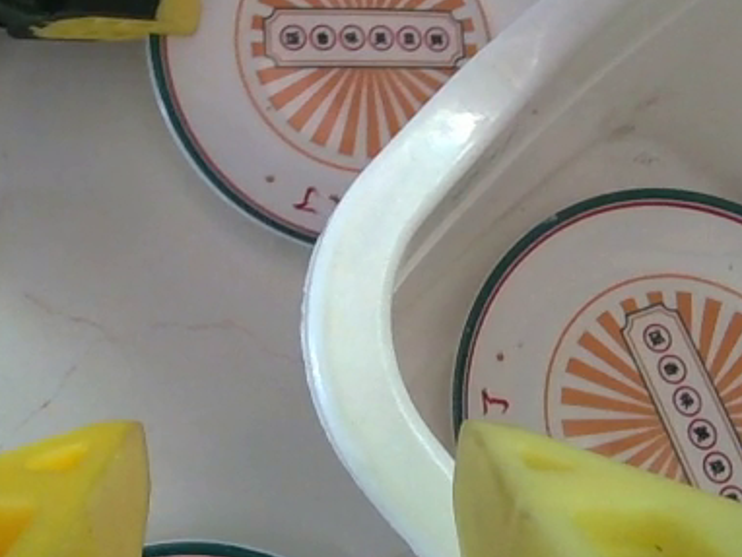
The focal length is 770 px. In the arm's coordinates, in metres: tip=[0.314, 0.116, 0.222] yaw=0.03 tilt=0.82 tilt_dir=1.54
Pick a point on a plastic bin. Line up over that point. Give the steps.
Plastic bin: pixel (727, 51)
Going straight down, the gripper lands at: (266, 463)
Error right in the image ≈ 0.163 m
Error up in the image ≈ 0.141 m
Image right, in the arm's axes = (cos(yaw), sin(yaw)) = (cos(0.03), sin(0.03)) = (1.000, 0.030)
Image up, in the arm's axes = (-sin(yaw), cos(yaw)) = (-0.030, 1.000)
Move = error right × image right + error up × image up = 0.163 × (1.000, 0.030) + 0.141 × (-0.030, 1.000) = (0.159, 0.146) m
Goal = tip + move = (0.314, 0.116) + (0.159, 0.146) = (0.473, 0.262) m
Length of the move = √(0.159² + 0.146²) = 0.216 m
Lined up already (within 0.02 m)? 0.216 ≥ 0.02, so no
